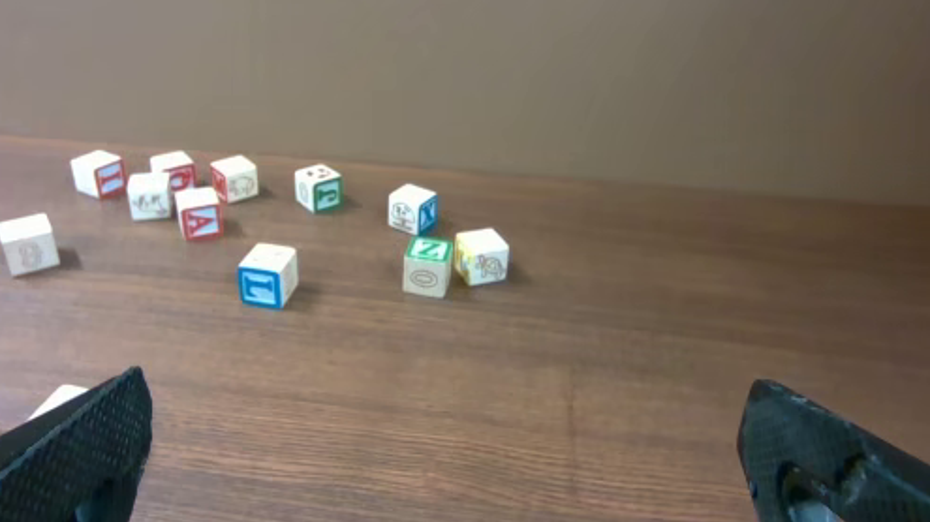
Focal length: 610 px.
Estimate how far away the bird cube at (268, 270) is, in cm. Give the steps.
Actual span ≈ 4.2 cm
Opposite edges: (263, 307), (272, 245)
Span in pixels = √((272 - 263)² + (307 - 245)²) = 63 px
Distance from the camera = focal length × actual span / span in pixels = 610 × 4.2 / 63 = 40.7 cm
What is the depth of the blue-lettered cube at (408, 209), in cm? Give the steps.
Actual span ≈ 4.1 cm
Opposite edges: (387, 209), (436, 209)
Span in pixels = 436 - 387 = 49 px
Distance from the camera = focal length × actual span / span in pixels = 610 × 4.1 / 49 = 51.0 cm
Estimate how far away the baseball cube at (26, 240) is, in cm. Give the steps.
Actual span ≈ 3.9 cm
Opposite edges: (21, 219), (34, 272)
Span in pixels = √((34 - 21)² + (272 - 219)²) = 55 px
Distance from the camera = focal length × actual span / span in pixels = 610 × 3.9 / 55 = 43.3 cm
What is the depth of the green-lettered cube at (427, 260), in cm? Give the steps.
Actual span ≈ 4.1 cm
Opposite edges: (424, 296), (430, 238)
Span in pixels = √((430 - 424)² + (296 - 238)²) = 58 px
Distance from the camera = focal length × actual span / span in pixels = 610 × 4.1 / 58 = 43.1 cm
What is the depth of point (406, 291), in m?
0.440
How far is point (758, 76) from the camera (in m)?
0.586
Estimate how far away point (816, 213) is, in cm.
60.3
